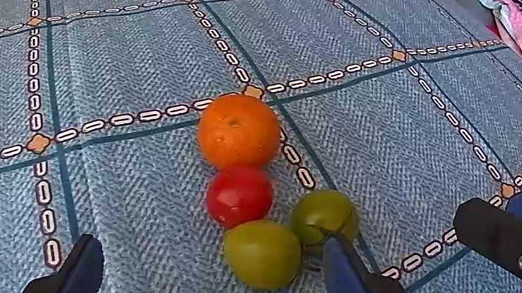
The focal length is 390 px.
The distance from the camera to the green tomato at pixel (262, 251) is 5.5 inches.
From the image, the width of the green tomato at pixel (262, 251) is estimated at 1.2 inches.
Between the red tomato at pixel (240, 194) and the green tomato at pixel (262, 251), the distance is 1.1 inches.
